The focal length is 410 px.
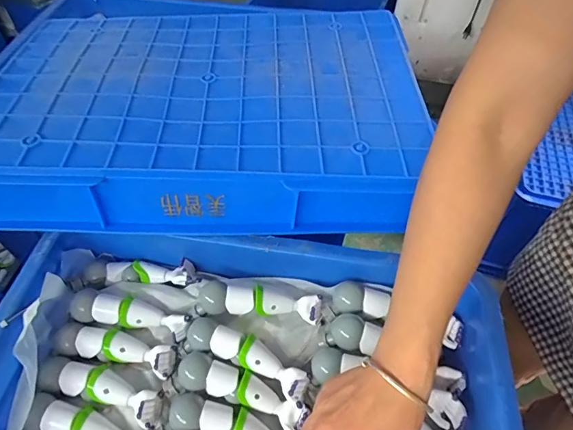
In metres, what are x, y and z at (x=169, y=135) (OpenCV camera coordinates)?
(-0.128, -0.087, 0.437)

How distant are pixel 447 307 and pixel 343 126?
0.229m

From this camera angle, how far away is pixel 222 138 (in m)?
0.439

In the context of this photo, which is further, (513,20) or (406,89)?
(406,89)

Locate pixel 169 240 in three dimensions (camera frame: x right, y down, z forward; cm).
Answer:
(-13.9, 3.0, 47.3)

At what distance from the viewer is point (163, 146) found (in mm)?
424

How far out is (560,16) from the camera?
25.0 centimetres

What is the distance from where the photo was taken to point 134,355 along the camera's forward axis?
427 mm

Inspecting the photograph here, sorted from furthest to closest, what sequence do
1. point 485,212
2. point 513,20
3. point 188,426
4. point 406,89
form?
1. point 406,89
2. point 188,426
3. point 485,212
4. point 513,20

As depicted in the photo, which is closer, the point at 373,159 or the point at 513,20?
the point at 513,20

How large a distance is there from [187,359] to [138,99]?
0.967ft

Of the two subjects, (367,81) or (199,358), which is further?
(367,81)

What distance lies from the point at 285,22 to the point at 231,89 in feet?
0.595

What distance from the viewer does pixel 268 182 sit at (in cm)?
41.5

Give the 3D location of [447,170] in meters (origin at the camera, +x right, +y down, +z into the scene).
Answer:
(0.125, -0.035, 0.319)

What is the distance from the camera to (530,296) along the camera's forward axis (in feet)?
1.864

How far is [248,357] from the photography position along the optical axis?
1.358 ft

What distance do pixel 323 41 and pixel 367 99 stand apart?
13.8 cm

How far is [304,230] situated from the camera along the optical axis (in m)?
0.464

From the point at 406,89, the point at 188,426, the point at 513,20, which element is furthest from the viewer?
the point at 406,89

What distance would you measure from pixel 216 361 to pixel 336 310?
0.138 meters

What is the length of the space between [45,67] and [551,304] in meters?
0.715

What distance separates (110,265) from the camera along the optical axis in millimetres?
486
